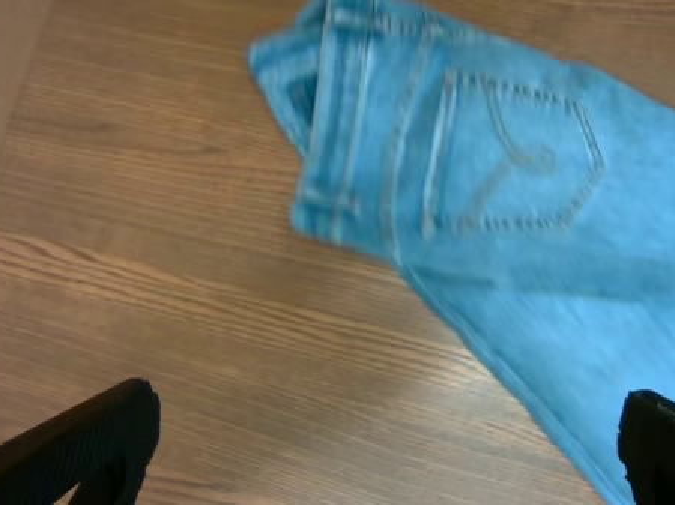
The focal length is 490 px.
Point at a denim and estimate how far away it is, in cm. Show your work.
Position in the image: (599, 236)
Opposite edges: (506, 385), (648, 98)
Apparent size = sqrt((648 - 506)^2 + (385 - 98)^2) = 320 px
True size: about 28.6 cm
Depth = focal length * true size / apparent size = 490 * 28.6 / 320 = 43.8 cm
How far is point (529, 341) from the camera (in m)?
0.41
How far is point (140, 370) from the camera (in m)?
0.43
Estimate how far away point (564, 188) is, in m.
0.43
